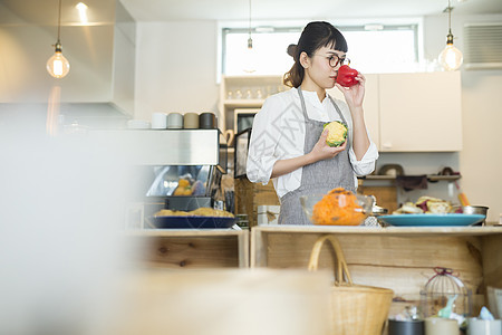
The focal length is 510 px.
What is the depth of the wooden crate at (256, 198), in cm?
331.6
